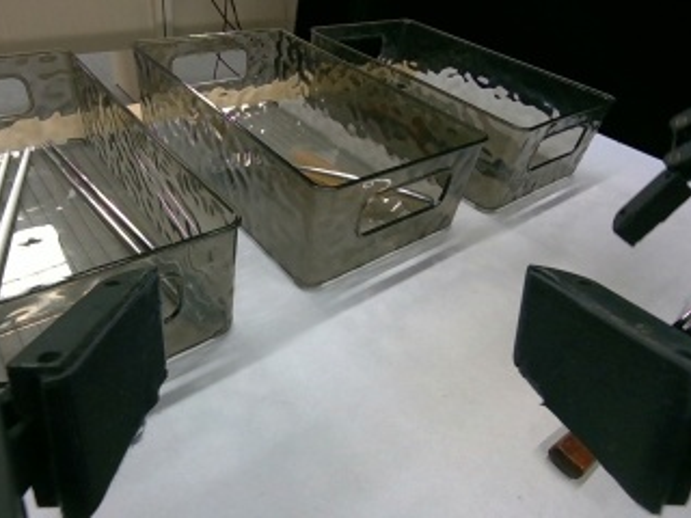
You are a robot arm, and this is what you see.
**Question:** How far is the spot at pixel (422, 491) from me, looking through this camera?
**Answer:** The z-distance from the camera to the spot at pixel (422, 491) is 0.212 metres.

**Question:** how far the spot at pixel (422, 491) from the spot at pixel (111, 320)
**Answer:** Measured in 3D, the distance from the spot at pixel (422, 491) to the spot at pixel (111, 320) is 0.181 metres.

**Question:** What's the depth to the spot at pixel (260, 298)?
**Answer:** The camera sees the spot at pixel (260, 298) at a depth of 0.284 metres.

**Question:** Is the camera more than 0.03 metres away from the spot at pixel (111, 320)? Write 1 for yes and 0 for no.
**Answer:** 1

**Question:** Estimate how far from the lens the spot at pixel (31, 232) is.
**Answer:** The depth of the spot at pixel (31, 232) is 0.289 metres.

